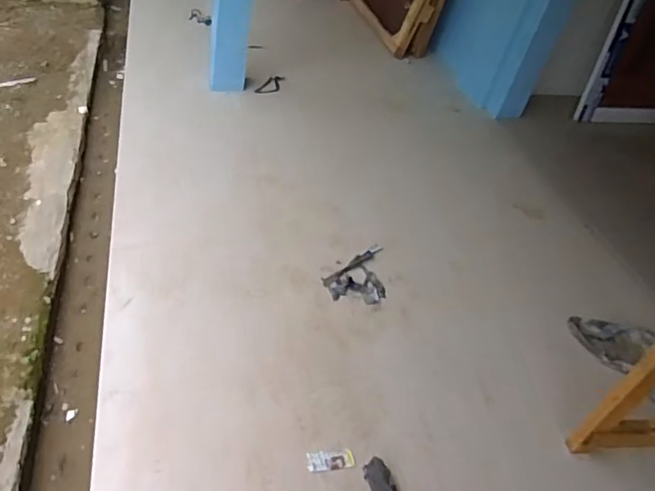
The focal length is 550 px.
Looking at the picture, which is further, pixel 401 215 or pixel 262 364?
pixel 401 215

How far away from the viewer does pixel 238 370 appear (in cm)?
166.0

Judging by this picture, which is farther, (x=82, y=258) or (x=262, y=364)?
(x=82, y=258)

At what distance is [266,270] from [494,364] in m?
0.79

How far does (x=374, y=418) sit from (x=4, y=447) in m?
1.06

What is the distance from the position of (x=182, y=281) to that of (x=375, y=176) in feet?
3.65

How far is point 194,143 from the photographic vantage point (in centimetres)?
260.2

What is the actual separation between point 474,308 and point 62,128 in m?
2.08

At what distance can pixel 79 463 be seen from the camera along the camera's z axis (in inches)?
64.56

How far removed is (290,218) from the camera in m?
2.30

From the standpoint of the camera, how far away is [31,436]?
157.6 cm

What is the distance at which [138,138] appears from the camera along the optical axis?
248.5 centimetres

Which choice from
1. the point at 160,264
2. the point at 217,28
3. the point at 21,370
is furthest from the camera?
the point at 217,28

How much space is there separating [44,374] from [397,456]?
115.7 centimetres

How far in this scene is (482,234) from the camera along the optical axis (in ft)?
7.76

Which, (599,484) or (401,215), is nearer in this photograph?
(599,484)

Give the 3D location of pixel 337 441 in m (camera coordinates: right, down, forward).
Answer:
(0.014, 0.532, 1.586)

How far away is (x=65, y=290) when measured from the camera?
2085mm

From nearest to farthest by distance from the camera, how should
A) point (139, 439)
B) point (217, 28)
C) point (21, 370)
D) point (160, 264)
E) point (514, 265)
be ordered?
point (139, 439) < point (21, 370) < point (160, 264) < point (514, 265) < point (217, 28)

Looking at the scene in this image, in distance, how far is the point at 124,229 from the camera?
204.7cm

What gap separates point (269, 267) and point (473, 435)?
32.29 inches

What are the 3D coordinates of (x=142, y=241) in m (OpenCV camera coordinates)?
(-0.712, -0.012, 2.019)

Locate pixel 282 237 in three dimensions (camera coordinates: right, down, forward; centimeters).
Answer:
(-18.6, -3.4, 218.3)
